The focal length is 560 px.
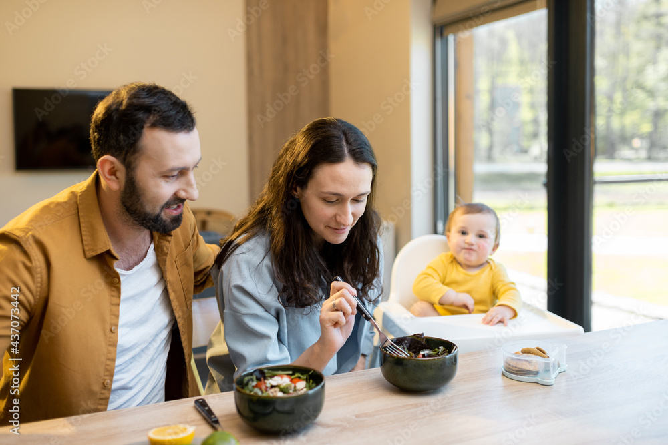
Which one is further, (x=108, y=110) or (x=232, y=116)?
(x=232, y=116)

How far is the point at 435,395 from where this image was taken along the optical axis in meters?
1.14

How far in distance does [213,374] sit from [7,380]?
1.60 ft

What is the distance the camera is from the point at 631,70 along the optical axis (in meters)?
2.37

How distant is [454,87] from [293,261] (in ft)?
7.97

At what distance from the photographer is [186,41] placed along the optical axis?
461 centimetres

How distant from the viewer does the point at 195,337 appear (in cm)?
218

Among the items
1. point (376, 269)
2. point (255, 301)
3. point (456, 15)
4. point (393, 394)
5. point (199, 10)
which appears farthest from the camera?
point (199, 10)

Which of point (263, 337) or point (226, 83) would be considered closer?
point (263, 337)

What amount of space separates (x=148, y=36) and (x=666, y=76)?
12.3ft

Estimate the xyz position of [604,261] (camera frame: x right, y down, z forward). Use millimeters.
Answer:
(1226, 175, 2527)

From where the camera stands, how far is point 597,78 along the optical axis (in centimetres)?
246

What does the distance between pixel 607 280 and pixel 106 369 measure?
84.8 inches

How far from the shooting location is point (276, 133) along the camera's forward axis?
491cm

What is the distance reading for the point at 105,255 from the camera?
4.37 feet

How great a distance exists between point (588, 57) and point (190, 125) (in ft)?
6.36

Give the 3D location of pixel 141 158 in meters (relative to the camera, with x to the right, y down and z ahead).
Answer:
(-0.42, -0.14, 1.23)

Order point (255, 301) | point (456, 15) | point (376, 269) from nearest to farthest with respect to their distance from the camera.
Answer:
point (255, 301)
point (376, 269)
point (456, 15)

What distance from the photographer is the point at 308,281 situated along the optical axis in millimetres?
1455

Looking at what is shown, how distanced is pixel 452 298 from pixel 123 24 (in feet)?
12.0

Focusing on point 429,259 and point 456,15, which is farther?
point 456,15

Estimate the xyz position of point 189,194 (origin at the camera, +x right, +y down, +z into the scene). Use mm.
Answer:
(-333, -65, 1287)

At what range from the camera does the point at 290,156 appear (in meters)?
1.46
